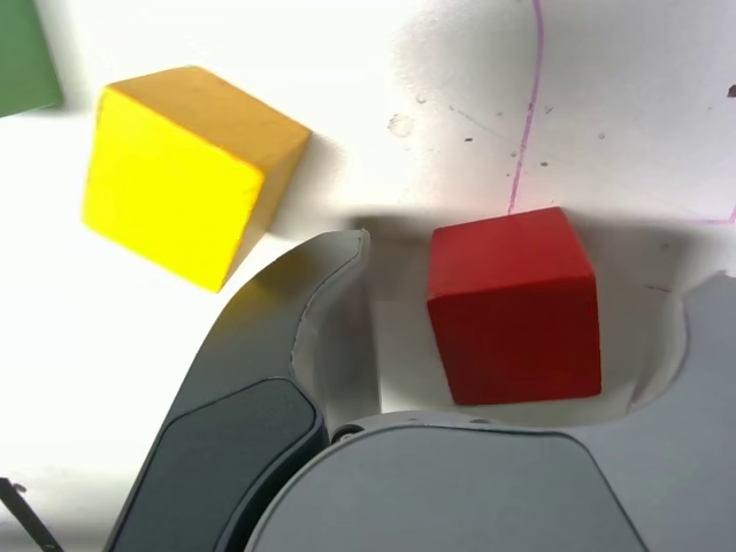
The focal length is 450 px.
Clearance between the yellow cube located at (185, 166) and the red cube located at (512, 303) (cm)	4.5
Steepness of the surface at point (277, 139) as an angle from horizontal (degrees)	89
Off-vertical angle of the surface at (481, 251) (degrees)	1
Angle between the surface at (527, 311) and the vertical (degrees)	85
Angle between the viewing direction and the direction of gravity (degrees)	33
